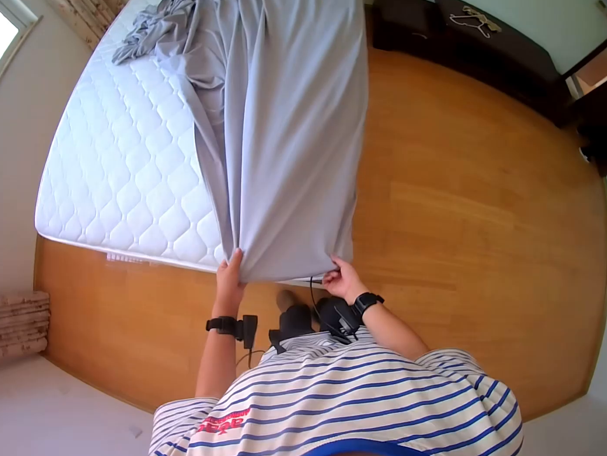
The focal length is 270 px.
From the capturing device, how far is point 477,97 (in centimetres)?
138.7

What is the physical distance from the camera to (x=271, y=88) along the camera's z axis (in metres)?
0.788

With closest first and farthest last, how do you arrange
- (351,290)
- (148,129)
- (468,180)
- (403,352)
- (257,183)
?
(403,352)
(351,290)
(257,183)
(148,129)
(468,180)

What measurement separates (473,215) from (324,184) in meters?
1.182

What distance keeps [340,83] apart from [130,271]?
1497mm

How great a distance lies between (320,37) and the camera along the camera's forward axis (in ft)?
2.946

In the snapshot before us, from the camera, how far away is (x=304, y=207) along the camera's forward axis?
0.680 metres

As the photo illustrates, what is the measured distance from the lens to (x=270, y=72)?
2.712ft

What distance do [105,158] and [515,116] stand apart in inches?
100.32

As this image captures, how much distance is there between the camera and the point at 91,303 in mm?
1371

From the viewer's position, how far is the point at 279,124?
0.732m

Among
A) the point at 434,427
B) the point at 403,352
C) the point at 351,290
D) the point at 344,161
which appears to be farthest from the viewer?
the point at 344,161

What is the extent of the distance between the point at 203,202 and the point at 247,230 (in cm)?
32.3

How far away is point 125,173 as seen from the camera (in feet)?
2.813

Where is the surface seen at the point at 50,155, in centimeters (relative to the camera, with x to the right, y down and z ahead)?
(-127.5, -40.7, 86.7)

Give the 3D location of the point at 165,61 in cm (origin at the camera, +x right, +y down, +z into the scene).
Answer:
(-59.1, -75.1, 90.0)

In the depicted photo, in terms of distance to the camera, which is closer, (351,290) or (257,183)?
(351,290)

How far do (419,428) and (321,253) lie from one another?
509 millimetres

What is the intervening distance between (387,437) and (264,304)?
1143mm

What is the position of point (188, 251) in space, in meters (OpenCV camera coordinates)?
(-0.378, 0.073, 0.829)

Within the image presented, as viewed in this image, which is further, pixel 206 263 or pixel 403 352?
pixel 206 263

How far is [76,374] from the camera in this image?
59.17 inches
